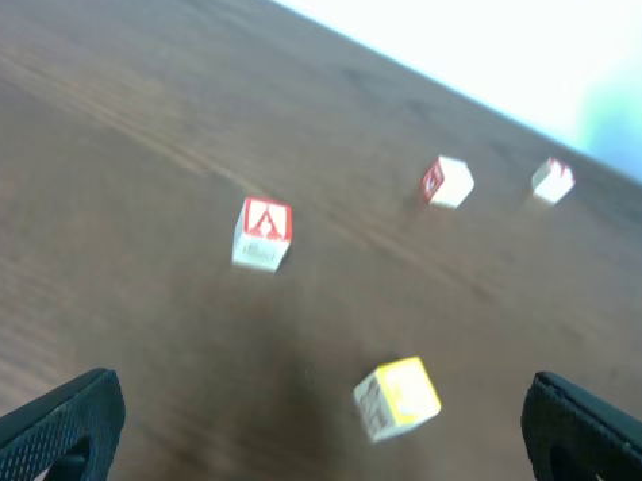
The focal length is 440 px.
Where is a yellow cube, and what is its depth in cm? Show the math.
Position in the image: (398, 397)
Edges: (358, 414), (431, 381)
Apparent size = √((431 − 358)² + (414 − 381)²) = 80 px
Real size ≈ 4.4 cm
Depth = focal length × real size / apparent size = 440 × 4.4 / 80 = 24.2 cm
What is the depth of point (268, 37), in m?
0.490
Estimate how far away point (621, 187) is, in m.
0.585
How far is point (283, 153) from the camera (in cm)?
36.6
